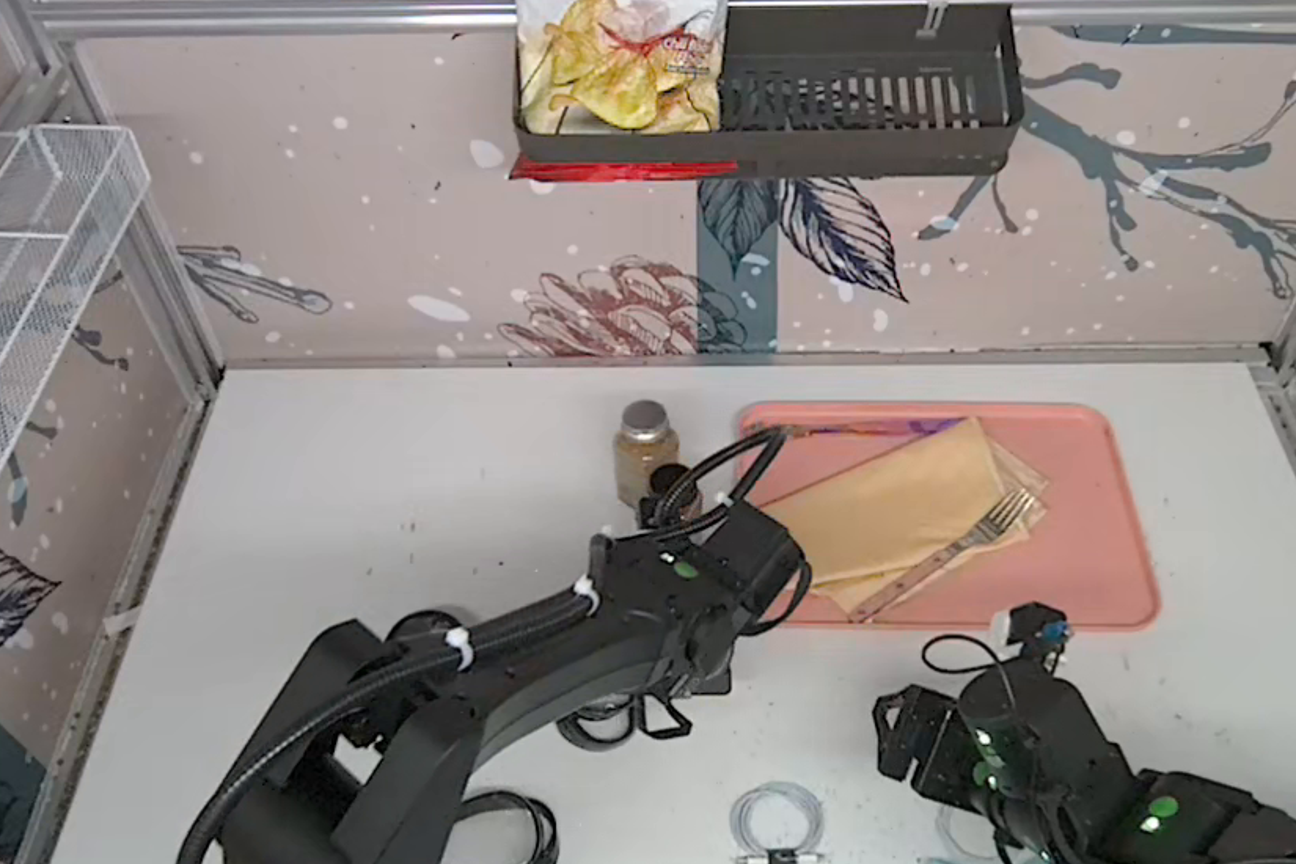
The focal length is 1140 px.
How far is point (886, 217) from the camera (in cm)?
116.0
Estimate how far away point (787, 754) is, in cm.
94.1
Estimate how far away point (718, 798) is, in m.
0.920
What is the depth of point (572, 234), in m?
1.156
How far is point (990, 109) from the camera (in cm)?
94.3
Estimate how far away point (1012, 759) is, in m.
0.651
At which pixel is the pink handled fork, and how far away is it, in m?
(1018, 506), 1.076 m
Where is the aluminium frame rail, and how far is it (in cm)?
(63, 7), 93.1 cm
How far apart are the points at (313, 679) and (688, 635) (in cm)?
22.7
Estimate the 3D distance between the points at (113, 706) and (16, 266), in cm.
37.9
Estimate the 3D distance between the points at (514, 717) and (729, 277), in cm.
73.3
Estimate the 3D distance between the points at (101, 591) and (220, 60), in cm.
50.8
